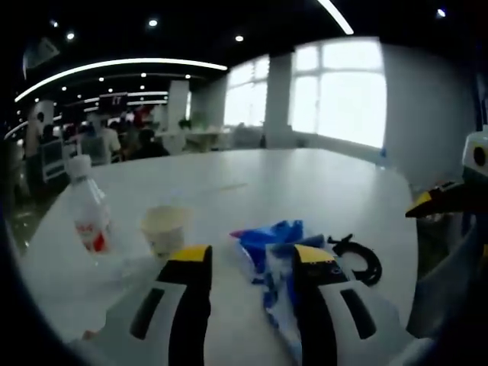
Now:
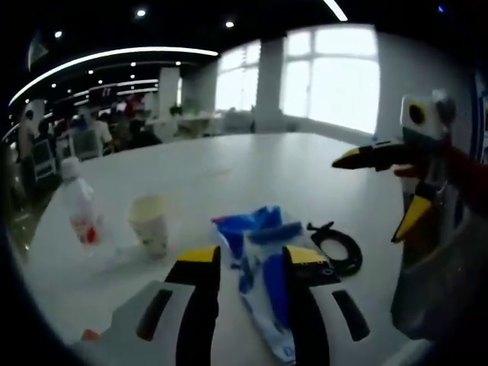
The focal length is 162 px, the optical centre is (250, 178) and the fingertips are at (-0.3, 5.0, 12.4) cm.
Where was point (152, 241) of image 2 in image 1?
[167, 254]
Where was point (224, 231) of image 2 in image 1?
[246, 245]
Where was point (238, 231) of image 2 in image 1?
[260, 245]
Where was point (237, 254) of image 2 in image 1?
[260, 268]
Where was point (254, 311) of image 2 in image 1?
[280, 326]
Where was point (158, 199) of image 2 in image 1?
[174, 210]
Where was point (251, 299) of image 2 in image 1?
[276, 314]
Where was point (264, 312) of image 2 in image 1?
[289, 325]
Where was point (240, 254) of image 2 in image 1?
[263, 269]
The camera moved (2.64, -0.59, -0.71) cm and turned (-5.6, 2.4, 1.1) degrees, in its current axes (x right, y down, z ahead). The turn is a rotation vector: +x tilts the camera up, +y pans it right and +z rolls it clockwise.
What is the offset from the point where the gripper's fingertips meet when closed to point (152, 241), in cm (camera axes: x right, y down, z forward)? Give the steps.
Same point in image 1: (167, 254)
Lens distortion: too large to triangulate
Depth: about 19.3 cm
Right of the camera: about -14.5 cm
Down from the camera: about 9.2 cm
Offset = (right, down, depth) - fingertips = (-14.5, 9.2, 19.3) - (-0.3, 5.0, 12.4) = (-14.2, 4.2, 6.9) cm
Between the fingers? no
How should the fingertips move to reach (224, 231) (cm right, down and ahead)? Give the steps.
Same point in image 1: (246, 245)
Lens distortion: small
With the camera's turn undone = (246, 245) rotated by (5.6, -2.4, -1.1) degrees = (241, 227)
Disparity in x = 241 - 224 = 17 px
Pixels from centre = 241 - 250 = -9 px
Depth = (focal length * move right - pixels from centre * move ahead) / disparity = (162 * 2.64 - (-9) * (-0.71)) / 17 = (427.68 - 6.39) / 17 = 421.29 / 17 = 24.8 cm
Right of the camera: about -4.2 cm
Down from the camera: about 8.4 cm
Offset = (right, down, depth) - fingertips = (-4.2, 8.4, 24.8) - (-0.3, 5.0, 12.4) = (-3.9, 3.4, 12.4) cm
Between the fingers? no
